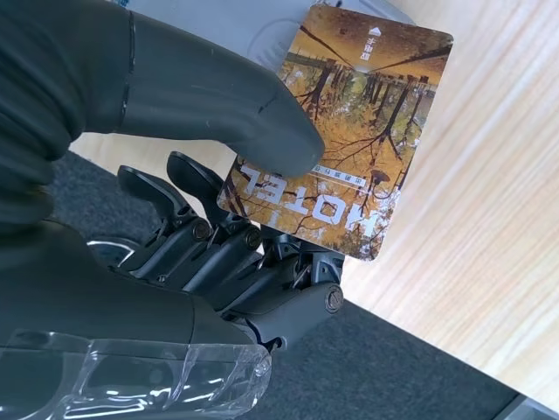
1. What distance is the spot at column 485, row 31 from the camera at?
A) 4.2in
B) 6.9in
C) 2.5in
B
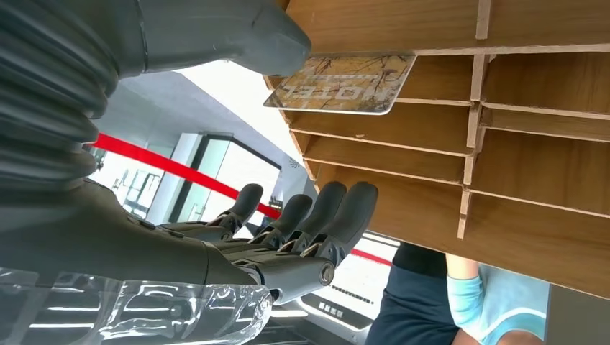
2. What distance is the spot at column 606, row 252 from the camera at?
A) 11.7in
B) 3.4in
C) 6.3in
C
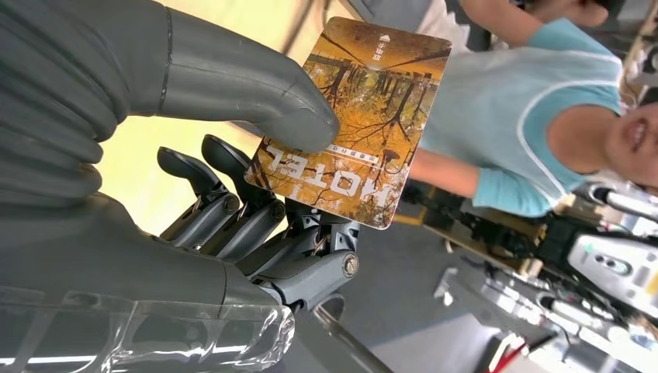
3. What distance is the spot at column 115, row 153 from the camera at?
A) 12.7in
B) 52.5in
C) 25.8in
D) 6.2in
A
